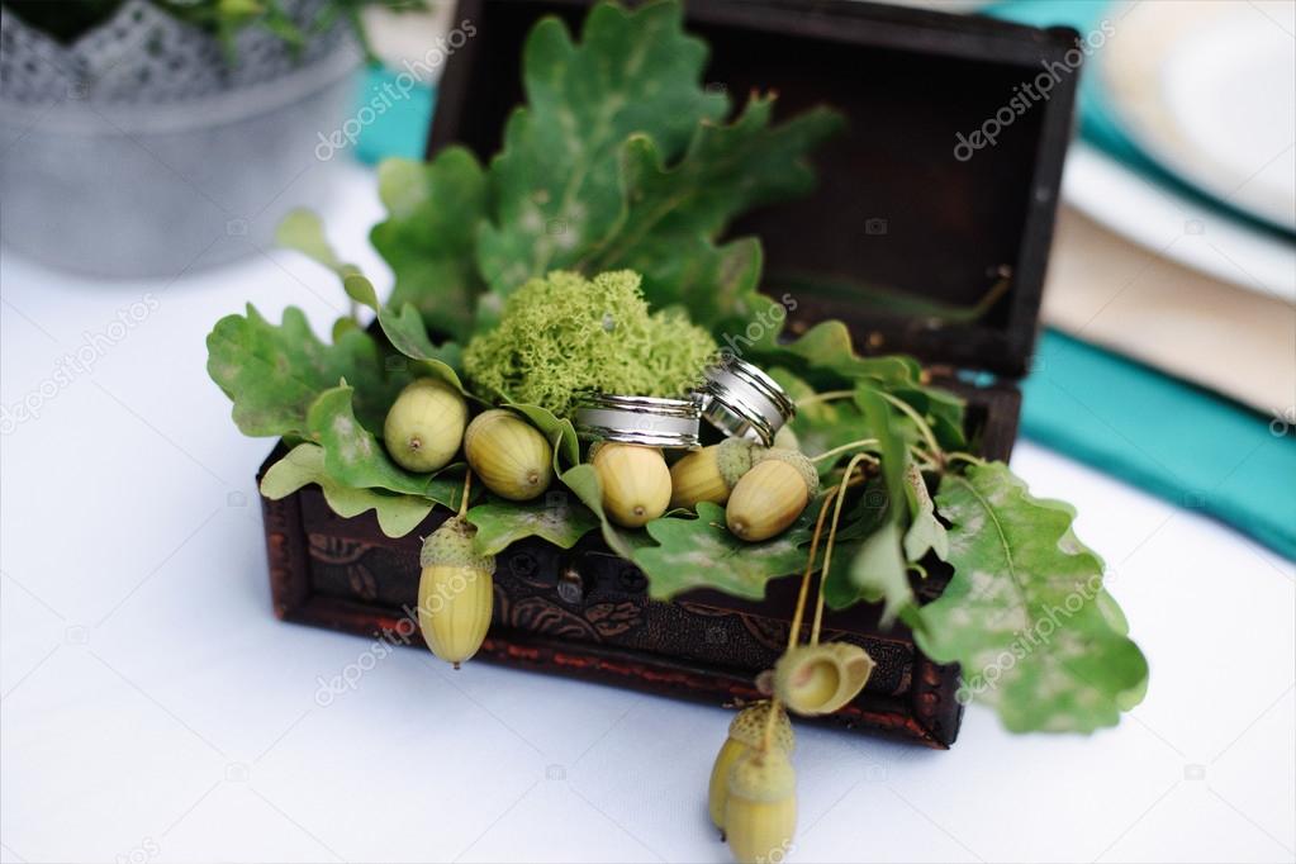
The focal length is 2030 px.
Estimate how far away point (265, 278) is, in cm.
46.4
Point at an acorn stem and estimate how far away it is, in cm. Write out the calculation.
Pixel: (831, 542)
Edges: (810, 642), (855, 454)
Size in pixels = √((855 - 810)² + (642 - 454)²) = 193 px
Real size ≈ 3.1 cm
Distance from the camera = focal length × real size / size in pixels = 2030 × 3.1 / 193 = 32.6 cm
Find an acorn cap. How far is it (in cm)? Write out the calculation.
Pixel: (822, 677)
Edges: (774, 688), (876, 664)
Size in pixels = √((876 - 774)² + (688 - 664)²) = 105 px
Real size ≈ 1.6 cm
Distance from the camera = focal length × real size / size in pixels = 2030 × 1.6 / 105 = 30.9 cm
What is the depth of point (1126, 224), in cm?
43.2
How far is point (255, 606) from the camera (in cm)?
37.5
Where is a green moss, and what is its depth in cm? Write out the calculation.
Pixel: (585, 343)
Edges: (464, 354), (713, 341)
Size in pixels = √((713 - 464)² + (354 - 341)²) = 249 px
Real size ≈ 4.3 cm
Distance from the camera = focal length × real size / size in pixels = 2030 × 4.3 / 249 = 35.1 cm
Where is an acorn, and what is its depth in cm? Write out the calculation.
Pixel: (454, 592)
Edges: (454, 517), (455, 668)
Size in pixels = √((455 - 454)² + (668 - 517)²) = 151 px
Real size ≈ 2.4 cm
Distance from the camera = focal length × real size / size in pixels = 2030 × 2.4 / 151 = 32.3 cm
